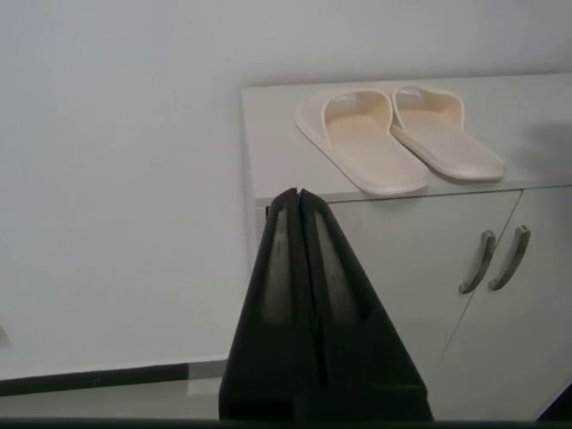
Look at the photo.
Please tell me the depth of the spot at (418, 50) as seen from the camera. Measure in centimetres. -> 53.1cm
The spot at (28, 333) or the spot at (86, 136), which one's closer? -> The spot at (86, 136)
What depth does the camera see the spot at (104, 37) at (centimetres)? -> 45.0cm
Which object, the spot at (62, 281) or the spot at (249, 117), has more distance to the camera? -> The spot at (62, 281)
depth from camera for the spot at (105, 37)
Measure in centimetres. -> 45.0cm
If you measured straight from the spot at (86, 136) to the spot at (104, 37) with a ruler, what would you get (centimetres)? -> 13.2cm
